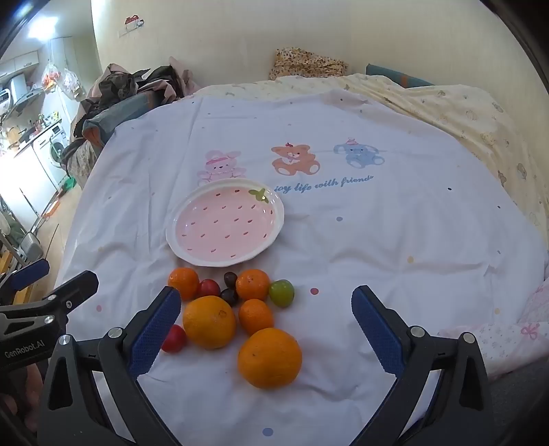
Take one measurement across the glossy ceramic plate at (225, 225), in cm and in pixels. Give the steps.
Physical size ≈ 19.7 cm
Opposite edges: (166, 239), (283, 206)
Size in pixels = √((283 - 166)² + (239 - 206)²) = 122 px
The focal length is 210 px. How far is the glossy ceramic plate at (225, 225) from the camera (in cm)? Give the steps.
Distance = focal length × physical size / size in pixels = 210 × 19.7 / 122 = 33.9 cm
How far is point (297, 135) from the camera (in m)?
0.536
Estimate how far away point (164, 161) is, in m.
0.492
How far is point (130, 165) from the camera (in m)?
0.473
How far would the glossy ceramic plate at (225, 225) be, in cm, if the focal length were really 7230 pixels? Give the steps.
Distance = focal length × physical size / size in pixels = 7230 × 19.7 / 122 = 1167.5 cm
